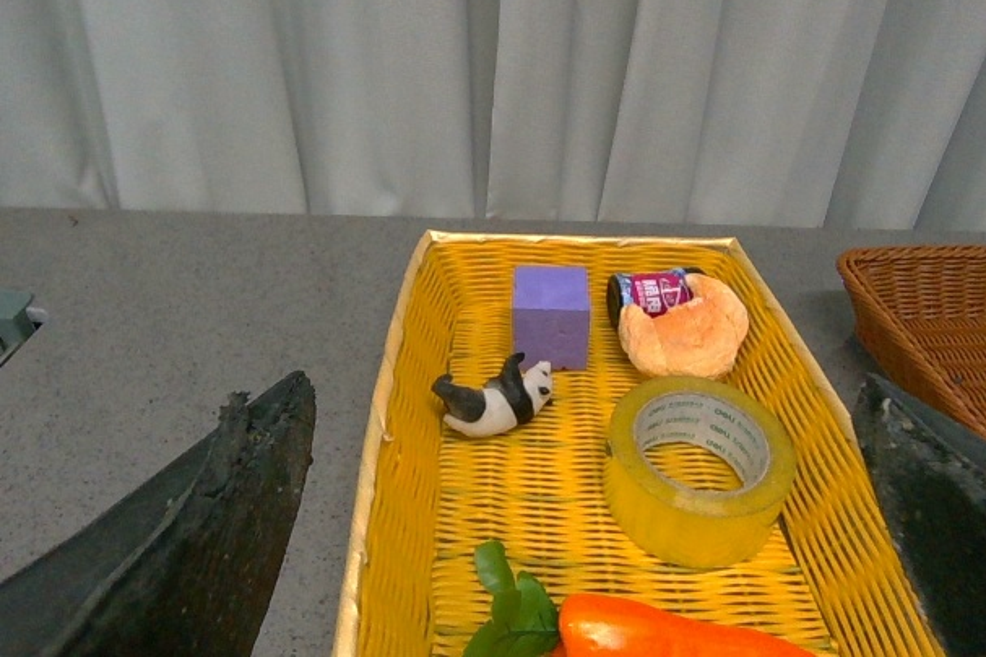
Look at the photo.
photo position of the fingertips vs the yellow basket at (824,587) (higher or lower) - Higher.
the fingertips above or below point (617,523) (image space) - Above.
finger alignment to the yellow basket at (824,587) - Right by 6.2 in and down by 10.2 in.
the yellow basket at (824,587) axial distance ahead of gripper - 5.6 in.
